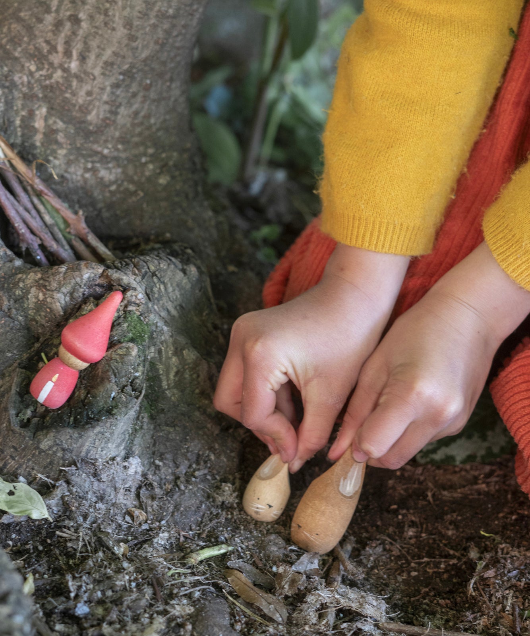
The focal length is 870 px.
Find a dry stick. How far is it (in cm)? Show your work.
Pixel: (336, 578)
Endpoints: (327, 627), (346, 539)
Apparent size = sqrt((346 - 327)**2 + (627 - 539)**2) = 90 px
True size ~ 4.7 cm
Distance = focal length * true size / apparent size = 870 * 4.7 / 90 = 45.4 cm
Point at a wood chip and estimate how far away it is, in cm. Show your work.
Pixel: (257, 596)
Endpoints: (225, 571), (286, 619)
Apparent size = sqrt((286 - 225)**2 + (619 - 571)**2) = 78 px
True size ~ 3.8 cm
Distance = focal length * true size / apparent size = 870 * 3.8 / 78 = 42.4 cm
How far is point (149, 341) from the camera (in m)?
0.47
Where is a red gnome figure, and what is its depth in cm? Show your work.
Pixel: (75, 353)
Endpoints: (41, 403), (119, 291)
Apparent size = sqrt((119 - 41)**2 + (403 - 291)**2) = 136 px
True size ~ 6.7 cm
Distance = focal length * true size / apparent size = 870 * 6.7 / 136 = 42.9 cm
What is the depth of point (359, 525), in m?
0.49
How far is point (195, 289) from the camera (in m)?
0.52
